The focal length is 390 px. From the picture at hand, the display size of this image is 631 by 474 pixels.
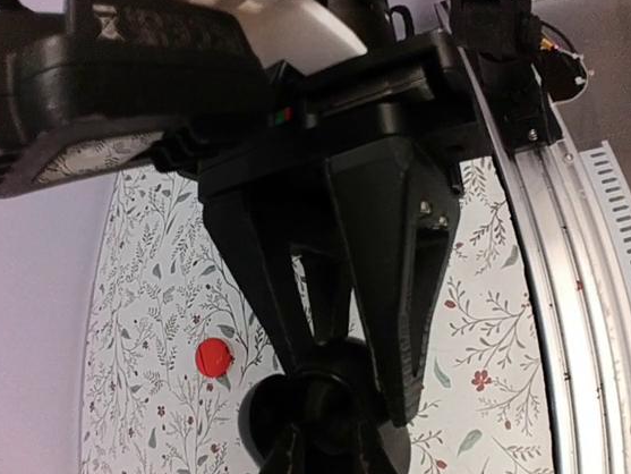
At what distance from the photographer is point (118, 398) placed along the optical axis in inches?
20.47

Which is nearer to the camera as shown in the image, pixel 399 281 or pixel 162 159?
pixel 162 159

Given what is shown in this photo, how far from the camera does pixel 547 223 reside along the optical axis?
33.2 centimetres

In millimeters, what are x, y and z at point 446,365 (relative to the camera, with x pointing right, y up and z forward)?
(122, -119, 331)

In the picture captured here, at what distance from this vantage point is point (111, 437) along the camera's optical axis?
0.499m

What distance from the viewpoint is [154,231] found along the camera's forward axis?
61.9 centimetres

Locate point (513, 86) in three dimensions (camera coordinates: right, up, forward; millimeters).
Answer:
(218, 167, 367)

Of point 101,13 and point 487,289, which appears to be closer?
point 101,13

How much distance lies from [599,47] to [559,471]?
48.8 cm

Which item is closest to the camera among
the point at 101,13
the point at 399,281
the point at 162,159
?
the point at 101,13

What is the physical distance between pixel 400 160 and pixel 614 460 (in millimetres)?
340

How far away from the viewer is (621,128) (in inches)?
12.60

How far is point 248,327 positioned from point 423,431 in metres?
0.236

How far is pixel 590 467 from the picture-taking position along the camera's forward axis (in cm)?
23.0

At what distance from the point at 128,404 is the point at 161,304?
16.6 cm

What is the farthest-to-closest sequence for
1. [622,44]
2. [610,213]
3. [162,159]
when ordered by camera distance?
[622,44]
[610,213]
[162,159]

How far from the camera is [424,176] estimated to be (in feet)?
0.320

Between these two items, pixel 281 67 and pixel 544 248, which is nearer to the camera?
pixel 281 67

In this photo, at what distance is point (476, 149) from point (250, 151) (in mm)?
70

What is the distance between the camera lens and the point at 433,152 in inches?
4.30

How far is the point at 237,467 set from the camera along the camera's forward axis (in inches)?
15.24

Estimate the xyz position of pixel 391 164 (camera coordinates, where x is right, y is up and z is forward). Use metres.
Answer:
(0.018, 0.017, 0.088)
